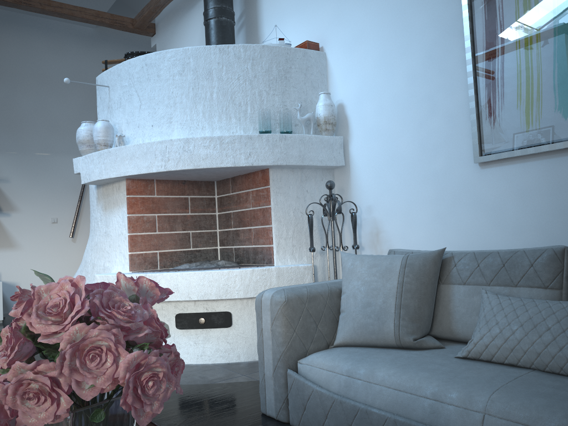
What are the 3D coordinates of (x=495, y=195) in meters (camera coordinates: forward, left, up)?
(2.79, -1.20, 0.10)

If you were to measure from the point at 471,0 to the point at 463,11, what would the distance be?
7 cm

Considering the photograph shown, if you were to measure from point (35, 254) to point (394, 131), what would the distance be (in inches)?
221

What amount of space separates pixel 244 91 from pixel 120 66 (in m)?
1.07

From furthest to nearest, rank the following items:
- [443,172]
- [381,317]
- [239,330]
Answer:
[239,330], [443,172], [381,317]

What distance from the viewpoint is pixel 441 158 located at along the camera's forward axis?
3068 mm

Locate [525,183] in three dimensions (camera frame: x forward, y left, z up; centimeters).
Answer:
(265, -130, 16)

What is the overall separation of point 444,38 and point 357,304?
1807 millimetres

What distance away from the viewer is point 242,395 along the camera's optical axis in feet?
8.90

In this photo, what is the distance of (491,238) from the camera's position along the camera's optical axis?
2811mm

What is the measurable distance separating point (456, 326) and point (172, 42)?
15.8 ft

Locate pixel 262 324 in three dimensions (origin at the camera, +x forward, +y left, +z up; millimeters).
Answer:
(2378, 103, -540)

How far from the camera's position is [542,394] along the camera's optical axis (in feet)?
4.93

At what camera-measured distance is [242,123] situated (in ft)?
11.9

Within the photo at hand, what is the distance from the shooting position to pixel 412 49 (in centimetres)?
324

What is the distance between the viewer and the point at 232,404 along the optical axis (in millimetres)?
2585

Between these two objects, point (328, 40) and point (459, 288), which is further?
point (328, 40)

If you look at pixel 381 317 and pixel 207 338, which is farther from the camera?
pixel 207 338

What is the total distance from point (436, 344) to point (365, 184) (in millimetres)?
1665

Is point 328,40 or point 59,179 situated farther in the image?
point 59,179

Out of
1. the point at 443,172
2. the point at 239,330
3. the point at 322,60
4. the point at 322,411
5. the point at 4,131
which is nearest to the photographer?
the point at 322,411

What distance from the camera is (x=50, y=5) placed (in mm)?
5428

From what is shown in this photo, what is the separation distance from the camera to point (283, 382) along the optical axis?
7.46 ft
